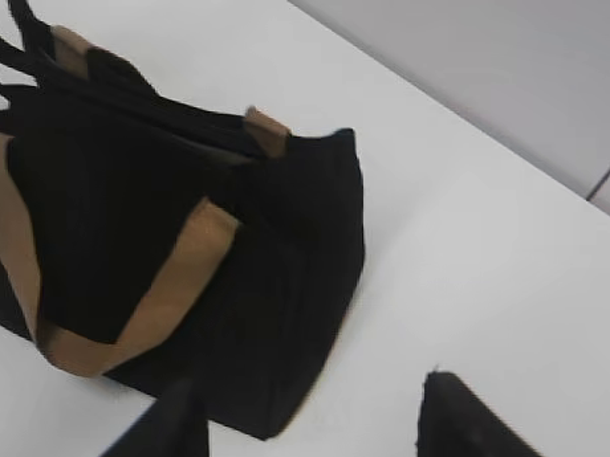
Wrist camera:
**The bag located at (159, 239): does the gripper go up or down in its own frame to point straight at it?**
down

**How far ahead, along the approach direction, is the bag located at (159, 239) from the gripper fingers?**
22.7 cm

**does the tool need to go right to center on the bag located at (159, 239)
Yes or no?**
no

